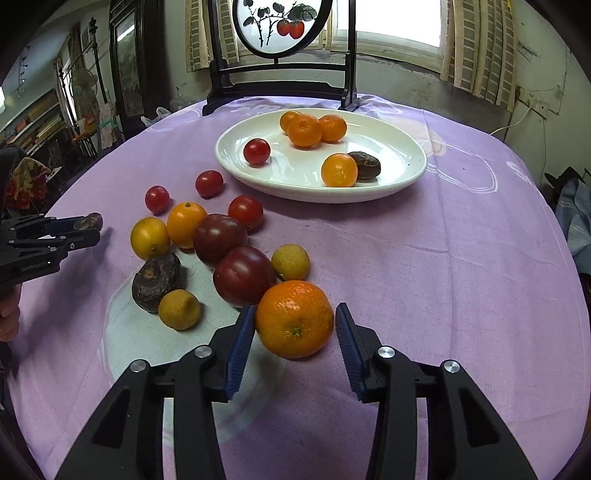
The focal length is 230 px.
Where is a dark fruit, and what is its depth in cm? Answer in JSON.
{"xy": [245, 274], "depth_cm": 12.8}
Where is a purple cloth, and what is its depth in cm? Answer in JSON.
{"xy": [458, 265], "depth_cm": 16.0}
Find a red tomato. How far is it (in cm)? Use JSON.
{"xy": [245, 209], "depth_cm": 17.6}
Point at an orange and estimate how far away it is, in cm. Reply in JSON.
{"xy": [294, 319], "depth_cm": 10.8}
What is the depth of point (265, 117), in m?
0.310
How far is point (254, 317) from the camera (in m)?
0.115
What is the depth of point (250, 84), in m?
0.444
